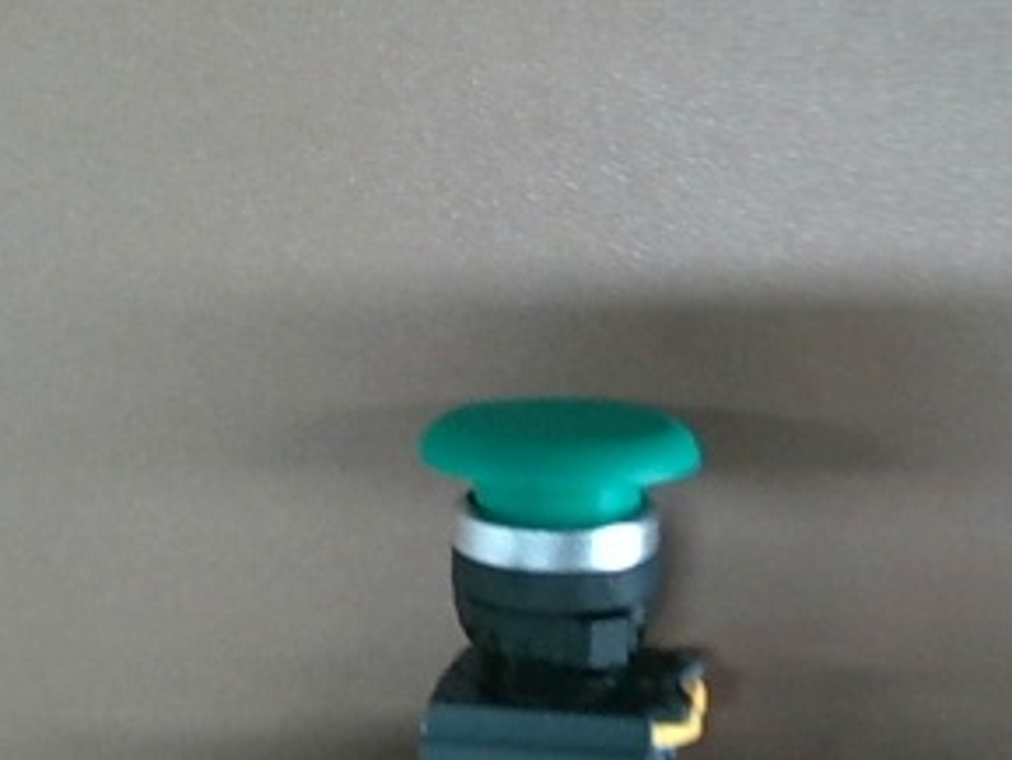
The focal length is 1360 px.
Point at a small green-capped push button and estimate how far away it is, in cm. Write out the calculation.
Pixel: (565, 464)
Endpoints: (435, 465), (698, 465)
Apparent size = 698 - 435 = 263 px
Actual size ≈ 3.5 cm
Depth = focal length × actual size / apparent size = 1360 × 3.5 / 263 = 18.1 cm
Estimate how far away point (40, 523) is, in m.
0.219
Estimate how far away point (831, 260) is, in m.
0.201
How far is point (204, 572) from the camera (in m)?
0.218
